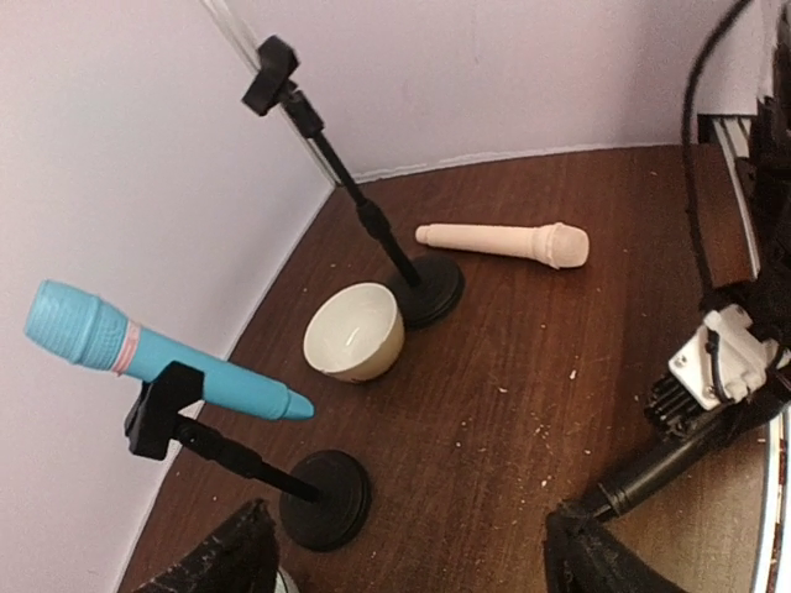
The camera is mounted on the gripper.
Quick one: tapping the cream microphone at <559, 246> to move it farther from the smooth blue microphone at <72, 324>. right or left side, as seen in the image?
Left.
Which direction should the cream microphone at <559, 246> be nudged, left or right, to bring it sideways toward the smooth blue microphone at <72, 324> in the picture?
Left.
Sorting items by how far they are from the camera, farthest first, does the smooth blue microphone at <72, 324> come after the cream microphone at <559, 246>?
Yes.
